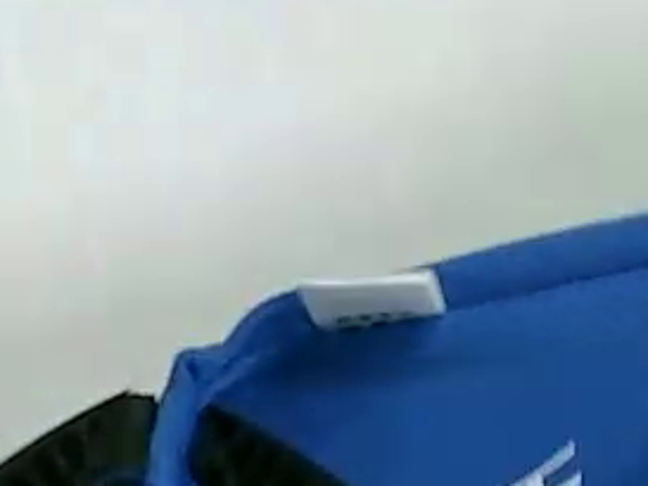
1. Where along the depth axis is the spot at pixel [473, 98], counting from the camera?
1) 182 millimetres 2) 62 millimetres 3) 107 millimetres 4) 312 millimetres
4
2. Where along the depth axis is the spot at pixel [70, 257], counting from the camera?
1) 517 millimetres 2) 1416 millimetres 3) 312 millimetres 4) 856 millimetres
3
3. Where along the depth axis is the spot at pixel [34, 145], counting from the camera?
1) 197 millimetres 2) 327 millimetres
2
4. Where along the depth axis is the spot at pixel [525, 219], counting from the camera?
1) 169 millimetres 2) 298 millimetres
2
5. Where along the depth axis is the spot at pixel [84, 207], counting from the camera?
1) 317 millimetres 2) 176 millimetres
1
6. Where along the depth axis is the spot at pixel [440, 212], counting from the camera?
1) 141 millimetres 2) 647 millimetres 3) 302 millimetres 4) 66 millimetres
3
